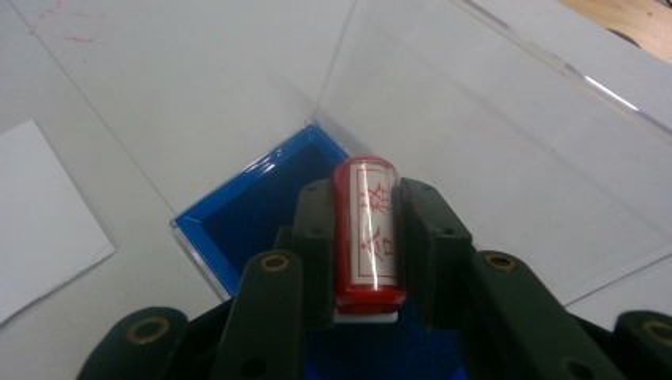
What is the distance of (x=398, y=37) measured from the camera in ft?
0.76

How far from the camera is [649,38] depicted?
266 millimetres

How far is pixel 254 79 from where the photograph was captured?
212 mm

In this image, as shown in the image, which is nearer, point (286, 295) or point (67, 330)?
point (286, 295)

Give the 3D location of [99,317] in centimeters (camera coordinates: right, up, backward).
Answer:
(-10.3, -5.6, -14.9)

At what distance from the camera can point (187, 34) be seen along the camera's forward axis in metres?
0.23

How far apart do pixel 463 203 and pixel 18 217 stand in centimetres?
22.2

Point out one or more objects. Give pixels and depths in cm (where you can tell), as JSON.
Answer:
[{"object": "clear plastic case", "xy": [509, 143]}, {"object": "small red stamp", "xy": [365, 233], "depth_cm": 9.0}, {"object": "blue box", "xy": [255, 208], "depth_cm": 15.8}]

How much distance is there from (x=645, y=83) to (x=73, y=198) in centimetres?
34.2

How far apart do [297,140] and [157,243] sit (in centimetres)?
8.4

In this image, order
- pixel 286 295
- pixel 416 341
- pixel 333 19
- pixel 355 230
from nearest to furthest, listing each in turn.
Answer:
1. pixel 286 295
2. pixel 355 230
3. pixel 416 341
4. pixel 333 19

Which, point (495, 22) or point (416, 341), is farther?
point (495, 22)

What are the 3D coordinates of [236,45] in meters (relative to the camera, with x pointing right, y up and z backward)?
(-0.065, 0.095, -0.225)

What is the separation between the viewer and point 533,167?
0.19 metres

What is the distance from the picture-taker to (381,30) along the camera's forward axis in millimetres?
235

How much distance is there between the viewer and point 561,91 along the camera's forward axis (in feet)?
0.70

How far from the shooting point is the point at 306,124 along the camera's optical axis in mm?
195
